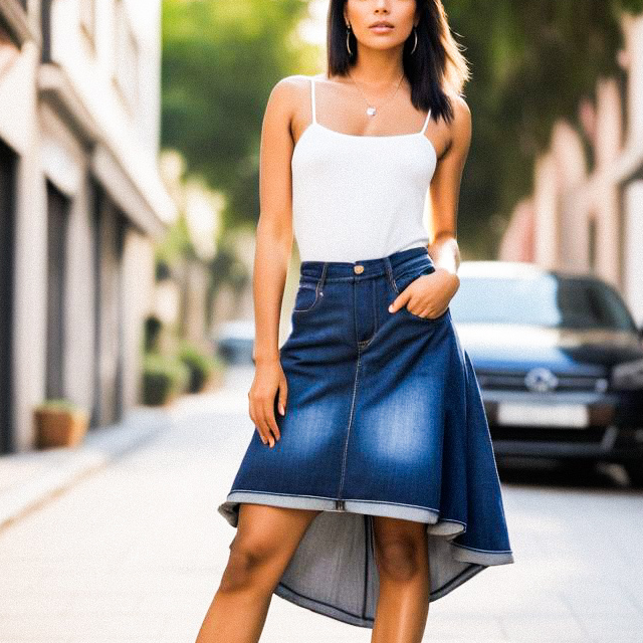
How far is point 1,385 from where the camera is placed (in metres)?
13.6

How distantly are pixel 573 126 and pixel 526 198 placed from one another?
253cm

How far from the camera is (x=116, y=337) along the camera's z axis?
68.5 ft

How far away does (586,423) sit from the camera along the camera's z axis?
10.8m

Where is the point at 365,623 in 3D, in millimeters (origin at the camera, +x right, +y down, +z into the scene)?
(103, 712, 3482)

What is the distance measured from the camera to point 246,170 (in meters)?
39.1

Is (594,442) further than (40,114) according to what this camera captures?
No

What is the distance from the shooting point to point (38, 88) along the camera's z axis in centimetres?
1453

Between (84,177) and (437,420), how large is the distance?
49.7ft

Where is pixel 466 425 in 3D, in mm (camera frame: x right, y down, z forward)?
(329, 235, 3354)

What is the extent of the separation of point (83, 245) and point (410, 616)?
14.8 m

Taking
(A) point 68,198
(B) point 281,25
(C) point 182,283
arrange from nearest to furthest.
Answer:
1. (A) point 68,198
2. (B) point 281,25
3. (C) point 182,283

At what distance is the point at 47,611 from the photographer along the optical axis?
6.10 m

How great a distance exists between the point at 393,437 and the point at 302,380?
238 mm

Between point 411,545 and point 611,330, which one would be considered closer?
point 411,545

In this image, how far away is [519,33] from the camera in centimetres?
1891

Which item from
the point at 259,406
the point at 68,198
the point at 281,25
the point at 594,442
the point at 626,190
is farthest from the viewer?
the point at 281,25

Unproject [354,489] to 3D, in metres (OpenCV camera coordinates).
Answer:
(0.07, 0.36, 3.18)

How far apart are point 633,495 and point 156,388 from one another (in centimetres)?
1472

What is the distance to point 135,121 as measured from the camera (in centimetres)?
2329

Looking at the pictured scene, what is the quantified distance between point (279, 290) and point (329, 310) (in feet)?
0.38

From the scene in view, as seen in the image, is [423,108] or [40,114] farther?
[40,114]

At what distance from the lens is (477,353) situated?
438 inches
